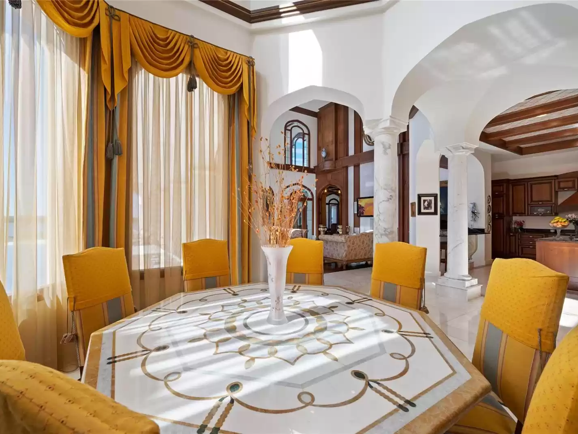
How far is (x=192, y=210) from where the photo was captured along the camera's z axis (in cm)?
293

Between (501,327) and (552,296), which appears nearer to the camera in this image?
(552,296)

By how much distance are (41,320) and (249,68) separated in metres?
3.18

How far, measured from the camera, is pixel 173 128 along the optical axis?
2.83m

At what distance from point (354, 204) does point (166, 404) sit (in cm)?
932

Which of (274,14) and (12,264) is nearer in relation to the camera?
(12,264)

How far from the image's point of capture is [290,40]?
3330 mm

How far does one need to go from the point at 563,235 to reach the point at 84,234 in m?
9.98

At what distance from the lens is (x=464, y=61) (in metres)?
2.91

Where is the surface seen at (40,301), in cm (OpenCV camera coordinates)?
(-190, 65, 206)

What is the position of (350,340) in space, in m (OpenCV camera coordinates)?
(0.25, 0.49, 1.13)

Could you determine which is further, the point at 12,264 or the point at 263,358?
the point at 12,264

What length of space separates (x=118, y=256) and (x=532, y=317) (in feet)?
6.68

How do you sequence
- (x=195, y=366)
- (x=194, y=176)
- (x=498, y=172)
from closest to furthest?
1. (x=195, y=366)
2. (x=194, y=176)
3. (x=498, y=172)

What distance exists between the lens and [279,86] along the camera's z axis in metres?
3.42

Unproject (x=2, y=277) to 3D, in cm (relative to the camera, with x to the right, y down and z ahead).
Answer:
(-203, 43, 189)

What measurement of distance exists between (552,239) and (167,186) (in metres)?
6.25

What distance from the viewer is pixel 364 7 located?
3.04m

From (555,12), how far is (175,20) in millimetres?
3261

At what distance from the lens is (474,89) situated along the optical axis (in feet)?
12.2

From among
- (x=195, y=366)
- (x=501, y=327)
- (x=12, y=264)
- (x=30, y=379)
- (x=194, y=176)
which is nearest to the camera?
(x=30, y=379)

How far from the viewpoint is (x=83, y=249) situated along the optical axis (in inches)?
88.1

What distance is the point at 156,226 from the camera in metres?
2.69
